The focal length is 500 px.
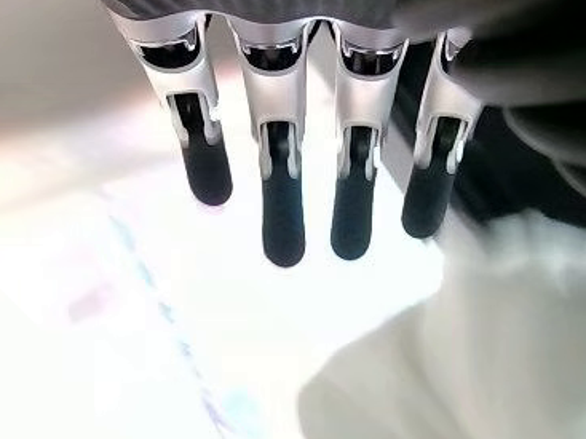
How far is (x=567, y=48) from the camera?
6.4cm

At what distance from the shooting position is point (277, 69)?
0.418 feet

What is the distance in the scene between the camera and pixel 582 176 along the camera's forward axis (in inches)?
3.35

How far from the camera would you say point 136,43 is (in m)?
0.103

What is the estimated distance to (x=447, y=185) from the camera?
5.64 inches

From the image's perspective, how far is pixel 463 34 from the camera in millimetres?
84

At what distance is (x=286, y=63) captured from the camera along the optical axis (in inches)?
4.83

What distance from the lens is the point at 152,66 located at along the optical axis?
0.117 meters

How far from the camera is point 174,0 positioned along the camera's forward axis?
86mm
